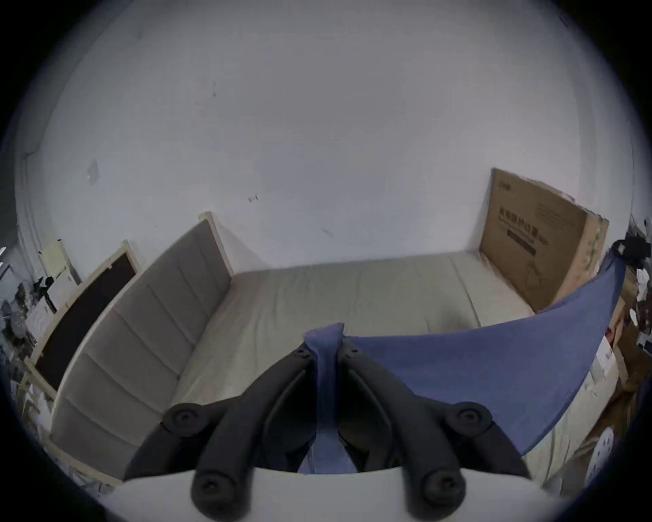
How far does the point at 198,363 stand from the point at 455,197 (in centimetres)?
136.2

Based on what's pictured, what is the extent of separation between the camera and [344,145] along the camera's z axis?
715mm

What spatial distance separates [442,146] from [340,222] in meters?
0.618

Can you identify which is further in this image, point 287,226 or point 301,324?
point 287,226

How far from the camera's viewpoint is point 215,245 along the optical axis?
893 mm

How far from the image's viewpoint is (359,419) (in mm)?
68

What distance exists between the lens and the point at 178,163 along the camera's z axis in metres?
0.715

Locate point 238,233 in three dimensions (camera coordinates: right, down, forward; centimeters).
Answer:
(-45.4, -14.7, 93.2)

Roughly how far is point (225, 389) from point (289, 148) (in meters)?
0.941

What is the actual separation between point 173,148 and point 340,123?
2.760 ft

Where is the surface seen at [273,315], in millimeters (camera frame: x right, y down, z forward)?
(-216, 216, 747)

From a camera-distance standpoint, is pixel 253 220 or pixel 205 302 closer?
pixel 205 302

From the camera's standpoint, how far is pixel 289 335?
0.654m

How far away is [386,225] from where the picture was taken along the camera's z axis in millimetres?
901

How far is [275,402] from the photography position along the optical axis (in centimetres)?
5.8

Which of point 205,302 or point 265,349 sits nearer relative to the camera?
point 265,349

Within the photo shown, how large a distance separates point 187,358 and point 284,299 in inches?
19.28

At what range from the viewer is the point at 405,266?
916 millimetres

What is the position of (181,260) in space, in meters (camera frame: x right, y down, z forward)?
(-0.583, -0.006, 0.636)

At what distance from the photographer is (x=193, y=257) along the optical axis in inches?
28.05

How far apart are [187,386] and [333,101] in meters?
1.218
